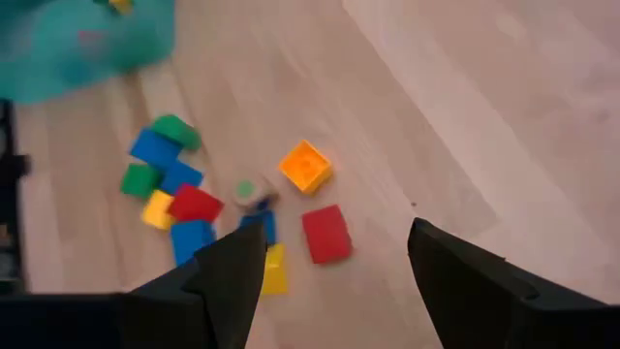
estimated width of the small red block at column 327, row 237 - 32 millimeters
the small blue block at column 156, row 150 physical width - 29 millimeters
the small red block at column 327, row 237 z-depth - 242 millimeters
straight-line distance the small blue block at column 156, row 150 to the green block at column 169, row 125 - 32 millimeters
